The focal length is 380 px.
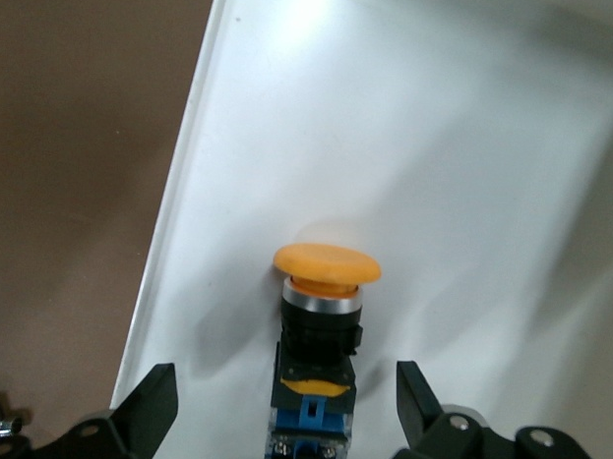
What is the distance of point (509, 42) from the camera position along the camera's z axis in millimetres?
188

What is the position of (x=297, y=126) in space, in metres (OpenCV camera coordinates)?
(-0.004, -0.051, 0.188)

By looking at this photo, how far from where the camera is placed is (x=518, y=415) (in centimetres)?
22.4

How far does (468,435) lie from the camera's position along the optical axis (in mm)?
98

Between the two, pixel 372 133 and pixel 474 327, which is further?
pixel 474 327

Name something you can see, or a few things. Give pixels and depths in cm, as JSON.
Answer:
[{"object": "button", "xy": [323, 332], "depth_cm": 16.3}]

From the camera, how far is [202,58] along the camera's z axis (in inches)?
6.93

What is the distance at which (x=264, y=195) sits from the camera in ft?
0.635

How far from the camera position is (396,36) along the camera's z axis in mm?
184

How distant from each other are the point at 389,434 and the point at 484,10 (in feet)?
0.774

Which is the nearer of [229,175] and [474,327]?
[229,175]

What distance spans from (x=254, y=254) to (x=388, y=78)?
0.111 m

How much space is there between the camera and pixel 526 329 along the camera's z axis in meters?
0.215

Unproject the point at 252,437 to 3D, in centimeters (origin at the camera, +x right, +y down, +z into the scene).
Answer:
(-3.1, 12.1, 21.9)

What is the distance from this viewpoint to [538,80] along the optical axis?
0.191 m

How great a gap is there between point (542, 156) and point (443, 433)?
161 millimetres

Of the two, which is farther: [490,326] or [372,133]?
[490,326]

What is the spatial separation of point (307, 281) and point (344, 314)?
22 mm
